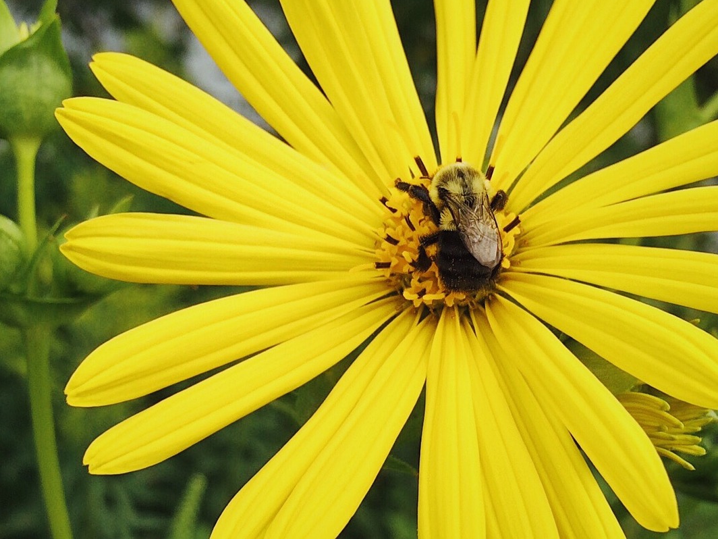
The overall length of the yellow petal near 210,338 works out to 3.1 centimetres.
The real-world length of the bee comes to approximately 1.4 centimetres.
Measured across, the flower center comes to 1.6 centimetres.
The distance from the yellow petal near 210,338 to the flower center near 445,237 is 2.9 centimetres.
